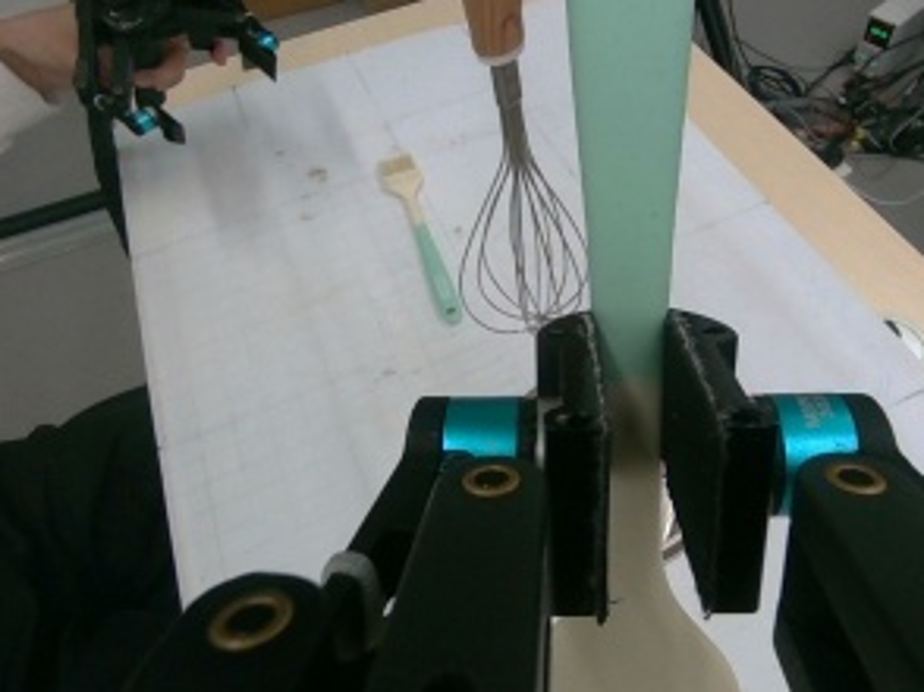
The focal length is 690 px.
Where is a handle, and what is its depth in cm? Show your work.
Position in the image: (498, 48)
Opposite edges: (469, 19), (519, 9)
Size in the image = √((519 − 469)² + (19 − 9)²) = 51 px
Physical size ≈ 1.7 cm
Distance from the camera = focal length × physical size / size in the image = 690 × 1.7 / 51 = 23.0 cm
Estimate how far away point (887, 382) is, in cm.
47.1
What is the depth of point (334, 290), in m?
0.541
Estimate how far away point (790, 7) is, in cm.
189.5
